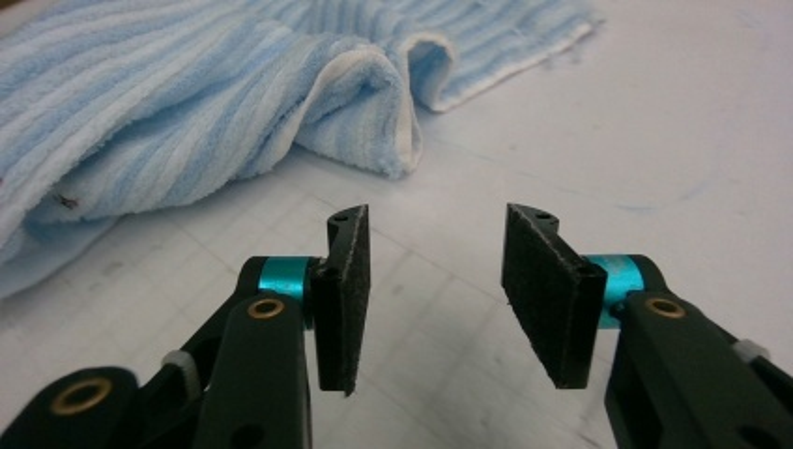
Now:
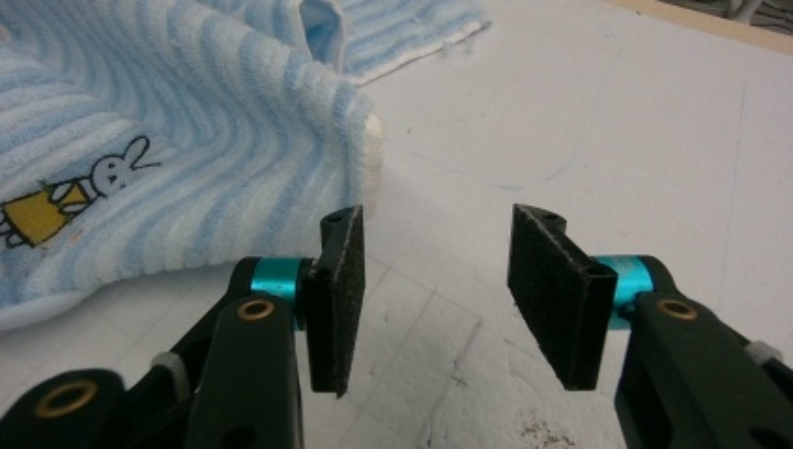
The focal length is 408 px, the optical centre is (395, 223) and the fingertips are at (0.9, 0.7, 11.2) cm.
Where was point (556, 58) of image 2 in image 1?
[684, 58]
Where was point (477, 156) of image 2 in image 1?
[594, 173]
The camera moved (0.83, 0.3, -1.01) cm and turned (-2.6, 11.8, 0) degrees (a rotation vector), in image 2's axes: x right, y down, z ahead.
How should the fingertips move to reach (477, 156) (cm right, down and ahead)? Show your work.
Same point in image 1: (594, 173)
Lens distortion: small
With the camera's turn undone = (594, 173) rotated by (2.6, -11.8, 0) degrees = (499, 158)
Parallax in x = 499 - 477 = 22 px
Pixels from centre = 499 - 395 = 104 px
Depth = (focal length * move right - pixels from centre * move ahead) / parallax = (408 * 0.83 - 104 * (-1.01)) / 22 = (338.64 - (-105.04)) / 22 = 443.68 / 22 = 20.2 cm
Right of the camera = (x - centre x) * depth / focal length = (477 - 395) * 20.2 / 408 = 4.1 cm
Down from the camera = (y - centre y) * depth / focal length = (156 - 223) * 20.2 / 408 = -3.3 cm
From the fingertips = (right, down, depth) - fingertips = (4.1, -3.3, 20.2) - (0.9, 0.7, 11.2) = (3.2, -4.0, 9.0) cm
Is that point where the fingertips would close? no
